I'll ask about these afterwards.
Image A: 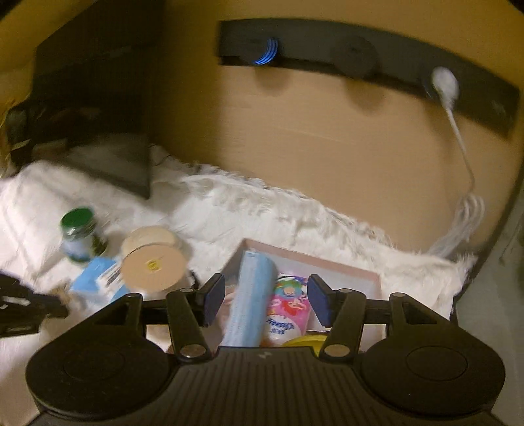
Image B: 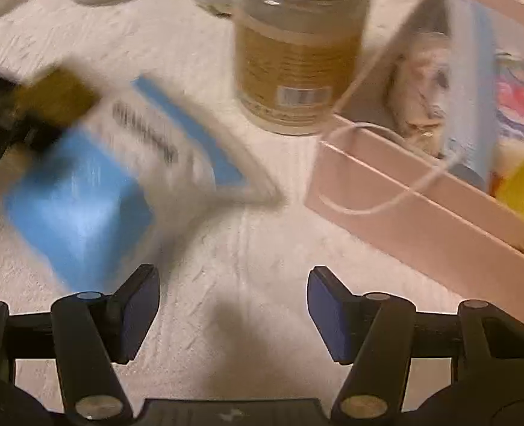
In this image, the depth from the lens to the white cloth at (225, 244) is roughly 22 cm.
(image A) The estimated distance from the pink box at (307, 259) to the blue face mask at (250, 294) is 9 cm.
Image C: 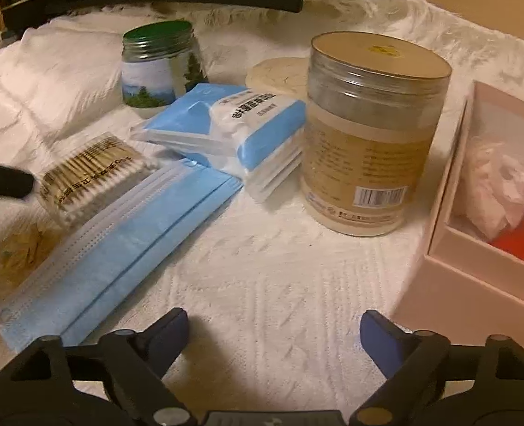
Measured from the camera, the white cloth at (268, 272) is 18 cm away.
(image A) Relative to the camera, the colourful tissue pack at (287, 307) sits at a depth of 29 cm.
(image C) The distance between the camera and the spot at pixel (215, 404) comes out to 13 cm.
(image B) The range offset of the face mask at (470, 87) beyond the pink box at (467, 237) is 3 cm.
